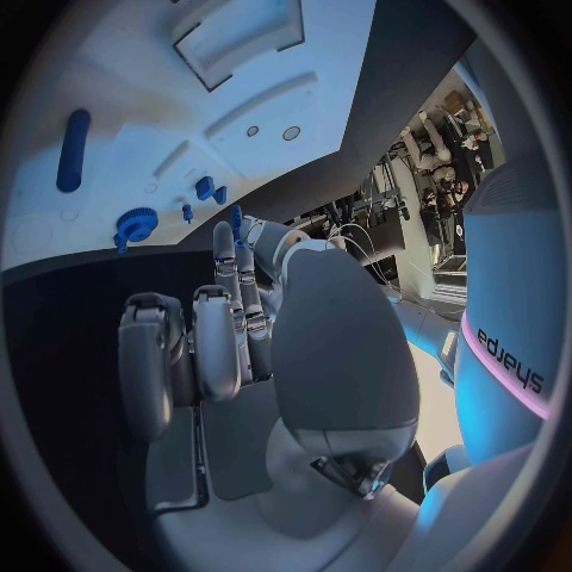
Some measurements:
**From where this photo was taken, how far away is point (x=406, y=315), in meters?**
About 0.364 m from the camera.

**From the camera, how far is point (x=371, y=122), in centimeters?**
Depth: 17.7 cm.

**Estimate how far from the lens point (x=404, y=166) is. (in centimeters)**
Somewhere near 213.7 cm.

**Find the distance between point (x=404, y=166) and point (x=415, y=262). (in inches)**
They're about 59.5 in apart.

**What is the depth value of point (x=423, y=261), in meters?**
About 2.449 m.

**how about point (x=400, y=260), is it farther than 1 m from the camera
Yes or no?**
yes

